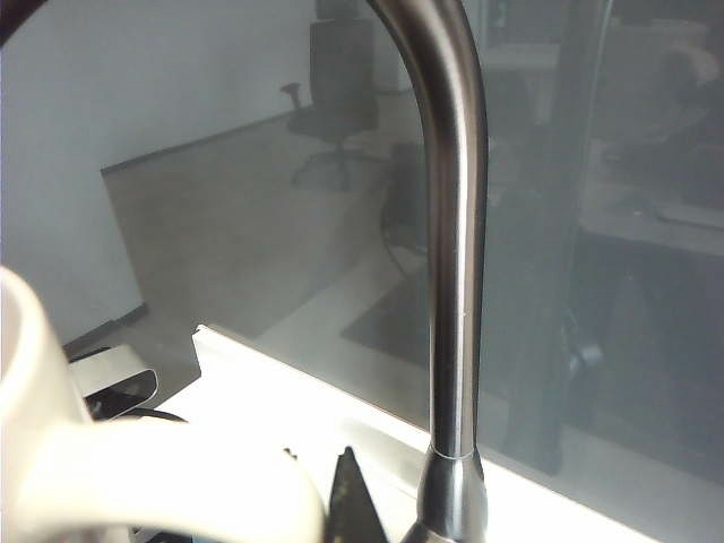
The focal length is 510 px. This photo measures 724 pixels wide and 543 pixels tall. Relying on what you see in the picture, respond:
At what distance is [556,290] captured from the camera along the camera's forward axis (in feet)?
0.901

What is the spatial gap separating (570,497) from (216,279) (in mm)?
343

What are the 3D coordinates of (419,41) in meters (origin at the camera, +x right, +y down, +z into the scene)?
(0.016, -0.073, 0.166)

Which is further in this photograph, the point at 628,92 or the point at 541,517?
the point at 541,517

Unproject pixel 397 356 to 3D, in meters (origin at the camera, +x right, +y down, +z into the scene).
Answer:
(0.021, 0.064, 0.375)

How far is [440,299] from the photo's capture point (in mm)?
222

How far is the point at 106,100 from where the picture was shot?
48.0 cm

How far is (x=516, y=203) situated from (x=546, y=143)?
0.035 meters

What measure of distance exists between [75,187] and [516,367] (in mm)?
534

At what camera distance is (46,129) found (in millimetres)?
580

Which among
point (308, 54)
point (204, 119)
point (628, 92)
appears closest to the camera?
point (628, 92)

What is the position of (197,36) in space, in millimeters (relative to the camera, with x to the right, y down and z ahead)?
(-120, -164, 363)

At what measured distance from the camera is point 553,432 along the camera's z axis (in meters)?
0.318

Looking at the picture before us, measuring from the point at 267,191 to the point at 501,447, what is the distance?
248 mm

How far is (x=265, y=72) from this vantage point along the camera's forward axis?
1.104 ft

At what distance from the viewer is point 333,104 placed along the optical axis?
0.312 metres

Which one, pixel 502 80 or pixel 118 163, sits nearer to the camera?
pixel 502 80

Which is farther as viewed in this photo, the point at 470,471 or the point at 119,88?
the point at 119,88

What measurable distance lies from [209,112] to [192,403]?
29.8 cm

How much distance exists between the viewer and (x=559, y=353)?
29.0 cm

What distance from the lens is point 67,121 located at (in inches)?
21.44

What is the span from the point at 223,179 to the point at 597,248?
0.289m

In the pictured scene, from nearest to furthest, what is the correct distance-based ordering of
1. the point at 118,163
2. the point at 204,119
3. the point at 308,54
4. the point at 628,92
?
the point at 628,92 → the point at 308,54 → the point at 204,119 → the point at 118,163
